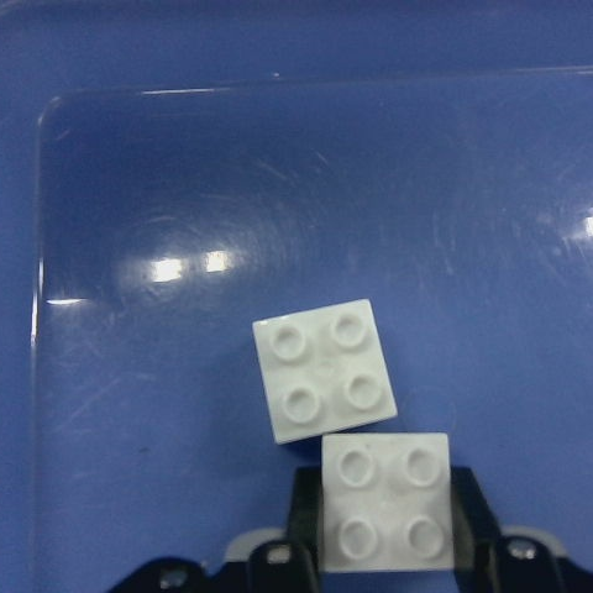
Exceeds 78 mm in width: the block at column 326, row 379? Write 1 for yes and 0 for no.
0
